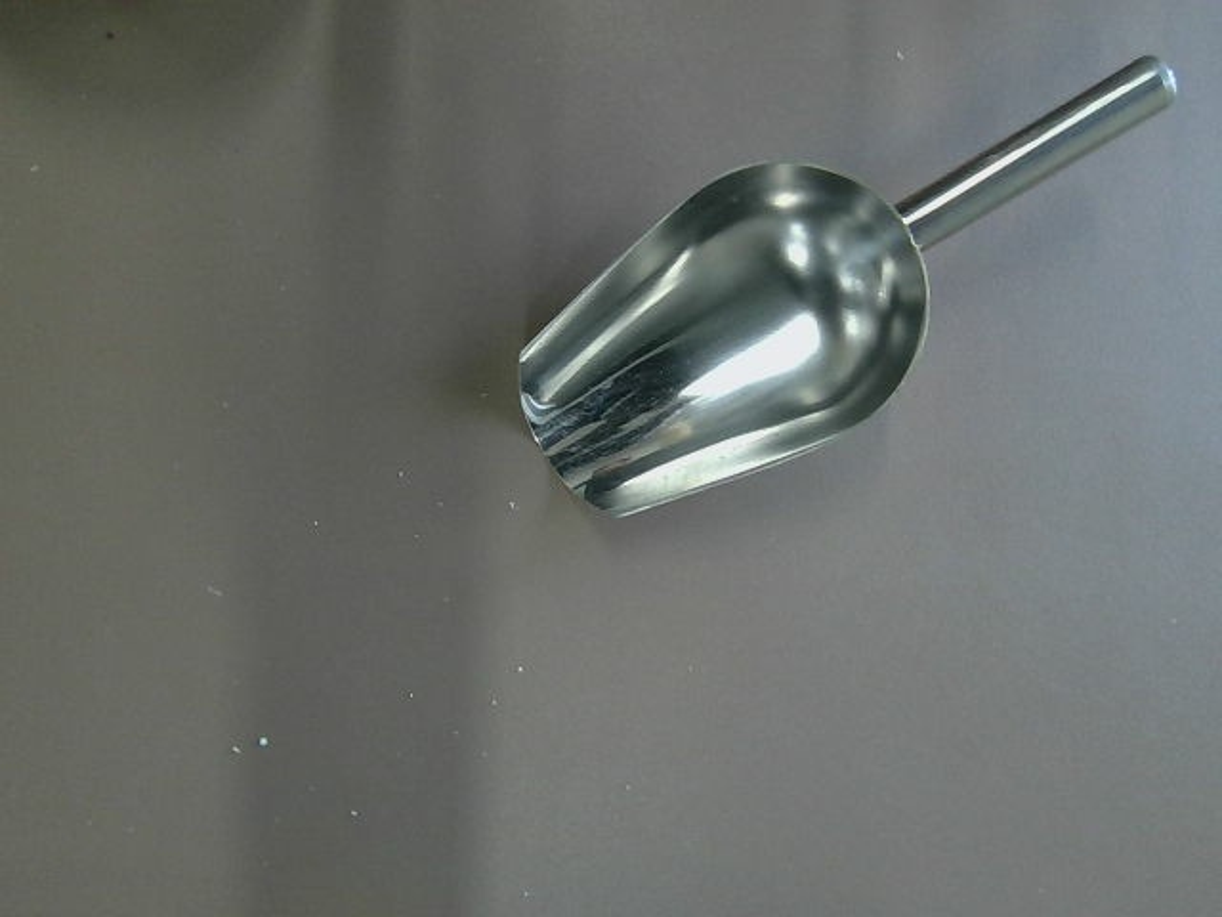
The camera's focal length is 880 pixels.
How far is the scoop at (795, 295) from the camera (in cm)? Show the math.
Actual span ≈ 24.6 cm
Edges: (545, 455), (1162, 63)
Span in the image = √((1162 − 545)² + (455 − 63)²) = 731 px
Distance = focal length × actual span ÷ span in the image = 880 × 24.6 ÷ 731 = 29.6 cm
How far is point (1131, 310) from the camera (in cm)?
33.5
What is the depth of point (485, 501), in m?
0.337
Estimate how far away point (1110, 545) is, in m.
0.337
